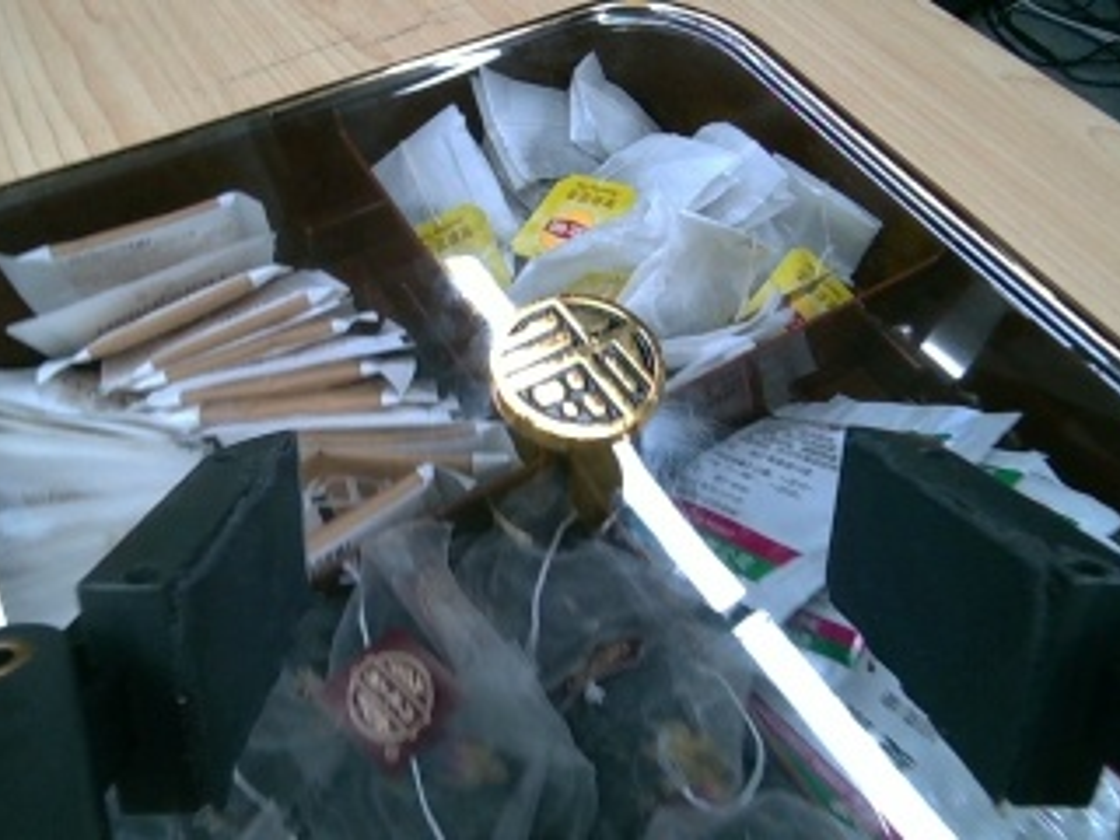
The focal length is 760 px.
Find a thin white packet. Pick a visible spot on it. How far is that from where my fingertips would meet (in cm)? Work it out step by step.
Where the fingertips would meet: pixel (562, 464), depth ≈ 11.2 cm
Thin white packet: pixel (57, 271), depth ≈ 19.3 cm
Ahead = object depth - fingertip depth = 19.3 - 11.2 = 8.1 cm
Right of the fingertips ≈ -12.2 cm
Down from the fingertips ≈ -4.4 cm
Straight-line distance = √(ahead² + right² + down²) = √(8.1² + (-12.2)² + (-4.4)²) = 15.3 cm
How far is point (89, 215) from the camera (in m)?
0.197
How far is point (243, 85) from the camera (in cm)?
30.8
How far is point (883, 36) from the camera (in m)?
0.346
